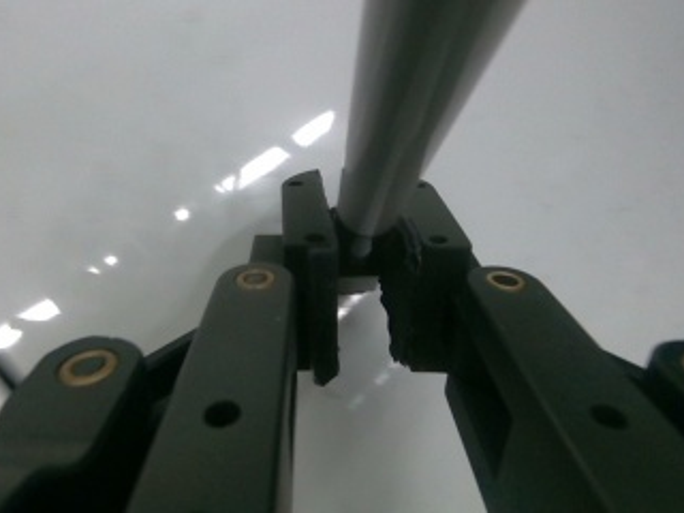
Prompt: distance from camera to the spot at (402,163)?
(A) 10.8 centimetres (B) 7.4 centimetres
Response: B

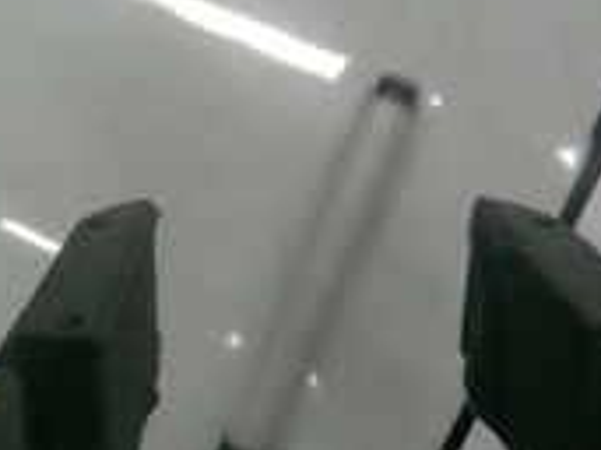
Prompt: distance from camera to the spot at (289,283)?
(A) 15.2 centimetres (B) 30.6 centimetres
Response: A

